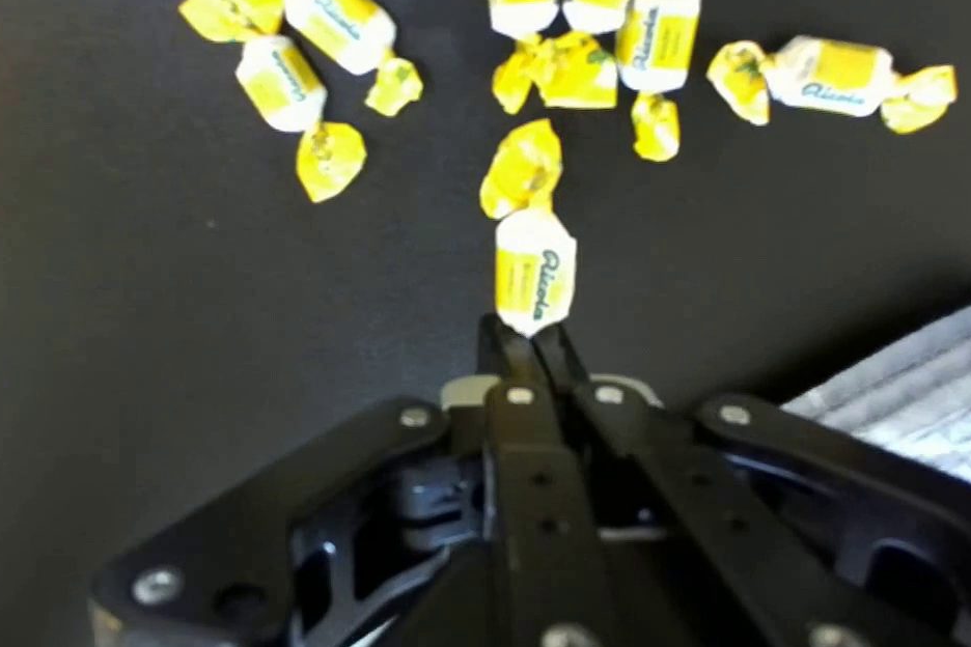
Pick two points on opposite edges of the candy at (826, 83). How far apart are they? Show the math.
Actual span ~ 5.5 cm
Edge pixels: (707, 76), (956, 91)
Apparent span = sqrt((956 - 707)**2 + (91 - 76)**2) = 249 px
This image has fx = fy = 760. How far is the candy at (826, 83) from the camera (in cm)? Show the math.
Distance = focal length * actual span / apparent span = 760 * 5.5 / 249 = 16.8 cm
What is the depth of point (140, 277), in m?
0.25
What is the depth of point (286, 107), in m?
0.20
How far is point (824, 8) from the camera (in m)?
0.18
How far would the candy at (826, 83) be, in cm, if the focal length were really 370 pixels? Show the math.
Distance = focal length * actual span / apparent span = 370 * 5.5 / 249 = 8.2 cm
